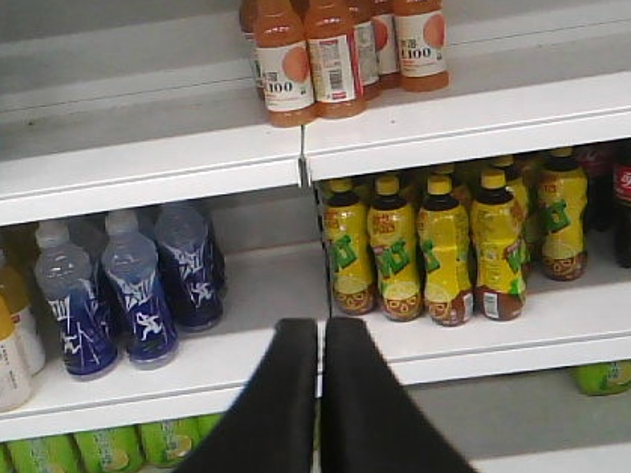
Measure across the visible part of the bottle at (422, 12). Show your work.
Physical size ~ 5.8 cm
Edge pixels: (395, 16), (440, 11)
Apparent size = sqrt((440 - 395)**2 + (16 - 11)**2) = 45 px
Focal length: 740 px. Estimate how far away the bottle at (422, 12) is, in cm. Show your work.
Depth = focal length * physical size / apparent size = 740 * 5.8 / 45 = 95.4 cm
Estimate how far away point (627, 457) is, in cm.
107.8
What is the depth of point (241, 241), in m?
1.275
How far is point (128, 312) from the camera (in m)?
0.992
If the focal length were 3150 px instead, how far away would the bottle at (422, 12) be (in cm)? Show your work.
Depth = focal length * physical size / apparent size = 3150 * 5.8 / 45 = 406.0 cm
